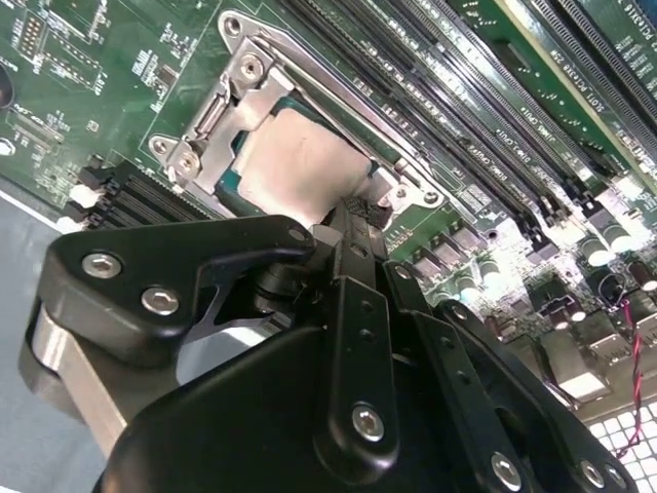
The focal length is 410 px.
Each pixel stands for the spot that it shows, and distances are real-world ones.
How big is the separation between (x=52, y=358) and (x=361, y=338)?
56mm

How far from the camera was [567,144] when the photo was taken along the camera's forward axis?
0.463ft

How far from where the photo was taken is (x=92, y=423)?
6.6cm

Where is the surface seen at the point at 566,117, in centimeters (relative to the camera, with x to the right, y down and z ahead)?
(7.9, -4.2, 13.3)

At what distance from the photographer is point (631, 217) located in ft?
0.52

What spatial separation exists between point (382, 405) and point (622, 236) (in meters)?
0.14

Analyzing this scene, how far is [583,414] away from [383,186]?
0.14 m

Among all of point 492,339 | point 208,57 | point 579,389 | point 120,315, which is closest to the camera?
point 120,315

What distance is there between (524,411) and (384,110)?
10.2cm

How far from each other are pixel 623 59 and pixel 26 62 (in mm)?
205

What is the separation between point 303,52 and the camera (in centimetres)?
13.5

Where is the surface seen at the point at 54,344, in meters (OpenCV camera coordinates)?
(-0.047, 0.017, 0.070)

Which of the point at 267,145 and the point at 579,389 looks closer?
the point at 267,145

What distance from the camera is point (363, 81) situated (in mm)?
138

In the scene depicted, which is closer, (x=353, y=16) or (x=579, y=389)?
(x=353, y=16)

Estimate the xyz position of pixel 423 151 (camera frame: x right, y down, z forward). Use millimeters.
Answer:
(36, -34, 150)

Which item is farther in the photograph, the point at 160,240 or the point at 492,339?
the point at 492,339

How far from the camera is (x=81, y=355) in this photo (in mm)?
66

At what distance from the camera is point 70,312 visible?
0.07m

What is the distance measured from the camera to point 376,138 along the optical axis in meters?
0.15

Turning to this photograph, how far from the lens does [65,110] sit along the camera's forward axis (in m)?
0.16

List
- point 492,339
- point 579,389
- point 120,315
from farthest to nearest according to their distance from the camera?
1. point 579,389
2. point 492,339
3. point 120,315
